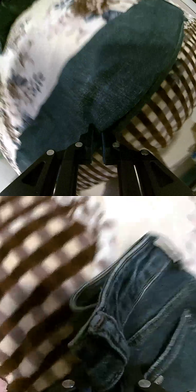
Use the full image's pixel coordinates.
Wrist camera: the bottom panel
The surface at (32, 207) sits 149 mm from the camera.
Measured from the camera, the surface at (26, 232) is 145 mm away.
Of the surface at (164, 227) and the surface at (155, 294), the more distant from the viewpoint is the surface at (164, 227).
The distance between the lens and the surface at (134, 294) is 141 mm.
The camera is separated from the surface at (14, 346) by 131 mm.
